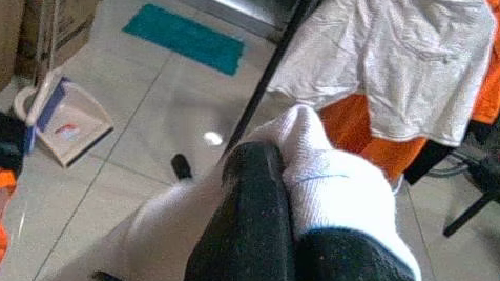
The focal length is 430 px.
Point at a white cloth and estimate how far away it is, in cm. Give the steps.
Location: (400, 36)
Edges: (321, 5), (484, 77)
Span in pixels = √((484 − 321)² + (77 − 5)²) = 178 px
True span ≈ 41.6 cm
Distance from the camera = focal length × true span / span in pixels = 430 × 41.6 / 178 = 100.5 cm
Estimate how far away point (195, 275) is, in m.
0.065
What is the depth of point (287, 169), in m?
0.085
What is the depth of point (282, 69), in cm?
109.3
